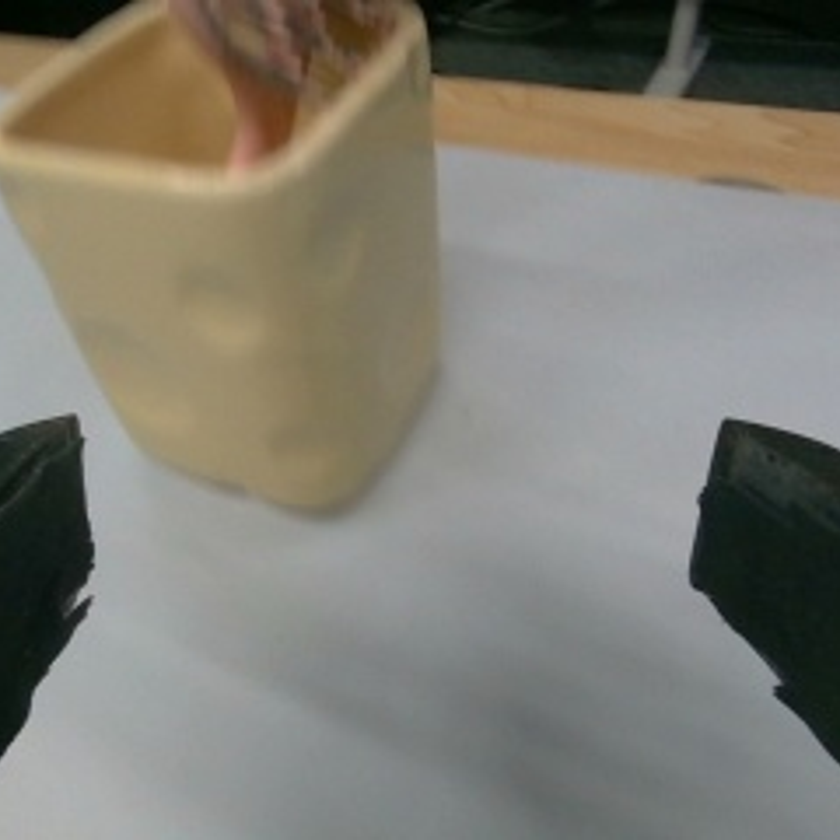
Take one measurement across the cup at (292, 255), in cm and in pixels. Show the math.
Actual size ≈ 9.9 cm
Edge pixels: (33, 255), (435, 255)
Apparent size = 435 - 33 = 402 px
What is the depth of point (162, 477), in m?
0.236
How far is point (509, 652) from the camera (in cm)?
18.4
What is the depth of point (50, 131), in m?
0.178
